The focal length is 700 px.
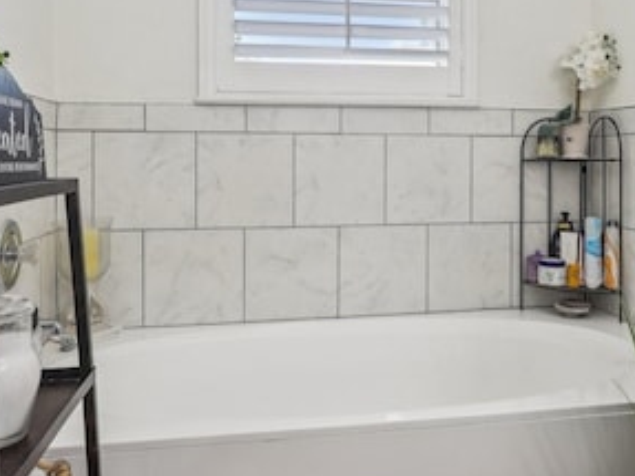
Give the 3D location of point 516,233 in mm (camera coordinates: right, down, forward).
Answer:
(713, -17, 2438)

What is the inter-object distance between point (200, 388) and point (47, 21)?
1204 millimetres

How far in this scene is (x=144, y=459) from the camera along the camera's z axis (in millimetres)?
1440

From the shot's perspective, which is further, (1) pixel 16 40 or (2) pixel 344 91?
(2) pixel 344 91

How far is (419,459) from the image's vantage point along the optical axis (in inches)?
57.8

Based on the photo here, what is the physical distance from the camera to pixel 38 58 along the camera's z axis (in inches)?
81.2

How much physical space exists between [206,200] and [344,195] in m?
0.45

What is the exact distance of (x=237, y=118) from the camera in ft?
7.51

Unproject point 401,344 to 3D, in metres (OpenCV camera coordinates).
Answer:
(0.28, 0.34, 2.32)

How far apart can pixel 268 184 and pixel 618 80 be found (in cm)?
125

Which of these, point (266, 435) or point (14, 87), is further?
point (266, 435)

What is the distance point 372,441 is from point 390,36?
1.38m

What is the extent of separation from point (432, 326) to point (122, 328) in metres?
0.98

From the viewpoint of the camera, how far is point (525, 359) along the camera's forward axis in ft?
7.34

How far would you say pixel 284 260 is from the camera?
2.36 metres

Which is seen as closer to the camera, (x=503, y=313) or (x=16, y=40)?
(x=16, y=40)

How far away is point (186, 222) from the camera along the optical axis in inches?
91.0

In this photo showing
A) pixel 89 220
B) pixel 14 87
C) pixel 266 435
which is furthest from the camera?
pixel 89 220

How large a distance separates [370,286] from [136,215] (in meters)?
0.79

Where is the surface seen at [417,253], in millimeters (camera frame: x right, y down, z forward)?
(350, 49, 2407)

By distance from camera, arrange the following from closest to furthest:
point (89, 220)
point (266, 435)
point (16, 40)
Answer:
point (266, 435) < point (16, 40) < point (89, 220)

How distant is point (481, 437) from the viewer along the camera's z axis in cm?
148

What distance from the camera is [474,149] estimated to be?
2.39 metres
